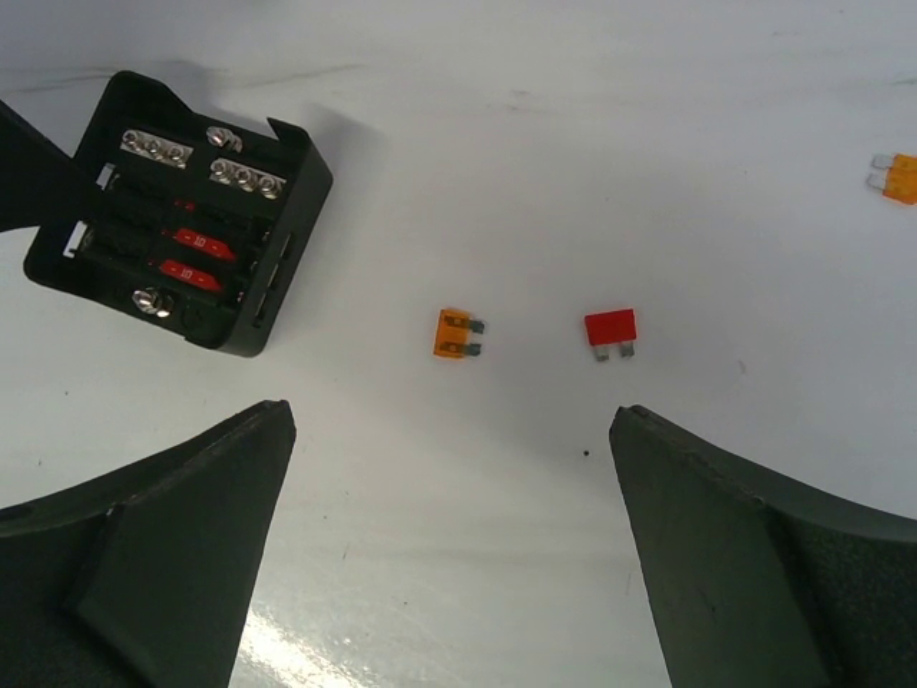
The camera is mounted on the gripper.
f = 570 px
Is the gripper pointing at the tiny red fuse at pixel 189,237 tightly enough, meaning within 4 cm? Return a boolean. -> False
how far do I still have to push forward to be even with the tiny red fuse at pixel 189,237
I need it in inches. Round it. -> 3
